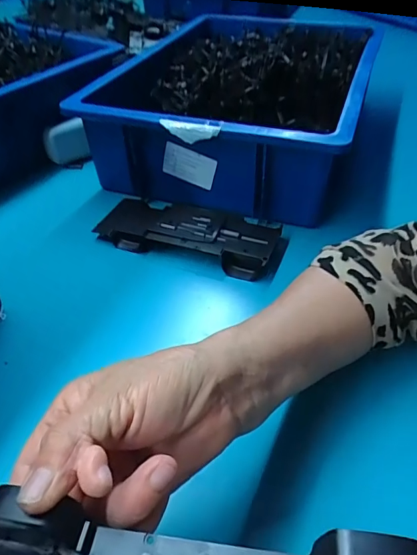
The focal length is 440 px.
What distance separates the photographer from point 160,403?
0.195 metres

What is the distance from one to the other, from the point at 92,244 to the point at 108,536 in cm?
34.2

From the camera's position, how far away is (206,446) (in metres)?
0.215

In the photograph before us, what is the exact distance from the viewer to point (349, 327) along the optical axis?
0.288 metres

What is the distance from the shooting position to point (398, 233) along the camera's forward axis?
33.5 centimetres

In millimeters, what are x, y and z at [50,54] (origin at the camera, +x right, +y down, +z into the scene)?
(-226, -319, 627)

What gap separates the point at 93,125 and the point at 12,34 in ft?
0.863

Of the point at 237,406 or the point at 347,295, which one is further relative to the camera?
the point at 347,295

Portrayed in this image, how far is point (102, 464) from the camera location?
170 mm

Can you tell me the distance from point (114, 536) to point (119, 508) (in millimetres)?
11

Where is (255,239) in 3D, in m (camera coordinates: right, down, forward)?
(0.047, -0.039, 0.442)

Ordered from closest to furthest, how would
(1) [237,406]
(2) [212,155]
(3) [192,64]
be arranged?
1. (1) [237,406]
2. (2) [212,155]
3. (3) [192,64]

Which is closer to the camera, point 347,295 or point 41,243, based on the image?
point 347,295

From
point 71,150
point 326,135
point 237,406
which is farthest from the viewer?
point 71,150

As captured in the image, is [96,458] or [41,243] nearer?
[96,458]

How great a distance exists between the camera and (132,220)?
497mm

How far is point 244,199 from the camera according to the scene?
511 millimetres

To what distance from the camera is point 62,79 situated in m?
0.576

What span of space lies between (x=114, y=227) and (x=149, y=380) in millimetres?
312

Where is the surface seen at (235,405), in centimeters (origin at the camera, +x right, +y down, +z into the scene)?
(1.4, 6.6, 22.4)

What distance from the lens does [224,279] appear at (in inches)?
17.21

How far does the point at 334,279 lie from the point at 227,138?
20.6cm

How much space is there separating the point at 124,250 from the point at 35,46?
0.380 metres
